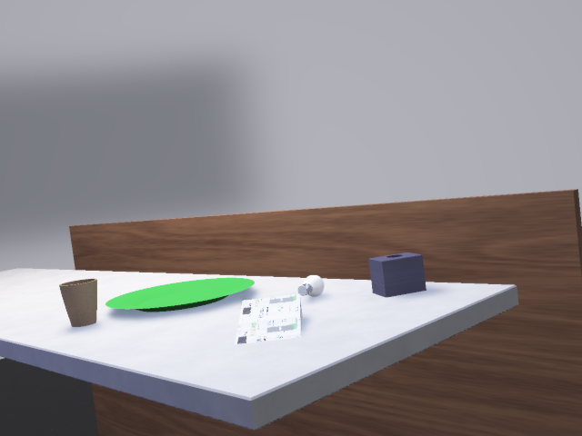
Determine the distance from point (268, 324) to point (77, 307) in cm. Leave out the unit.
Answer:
35
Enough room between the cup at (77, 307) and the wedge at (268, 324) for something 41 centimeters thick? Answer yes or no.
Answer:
No
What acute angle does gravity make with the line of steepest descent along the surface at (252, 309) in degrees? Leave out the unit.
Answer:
76
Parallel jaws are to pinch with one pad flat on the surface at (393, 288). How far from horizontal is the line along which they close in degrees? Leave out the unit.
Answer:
0
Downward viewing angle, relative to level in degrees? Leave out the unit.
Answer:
3
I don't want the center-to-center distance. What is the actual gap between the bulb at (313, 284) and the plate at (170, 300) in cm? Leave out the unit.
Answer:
10
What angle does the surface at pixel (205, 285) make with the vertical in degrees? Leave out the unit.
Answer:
76
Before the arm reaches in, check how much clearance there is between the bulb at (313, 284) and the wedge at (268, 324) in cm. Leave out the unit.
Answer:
9
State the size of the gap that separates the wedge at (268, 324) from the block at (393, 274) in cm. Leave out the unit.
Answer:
13
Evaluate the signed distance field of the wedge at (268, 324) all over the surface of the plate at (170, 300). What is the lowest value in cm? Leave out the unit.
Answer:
13
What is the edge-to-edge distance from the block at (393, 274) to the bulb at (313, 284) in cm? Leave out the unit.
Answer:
8
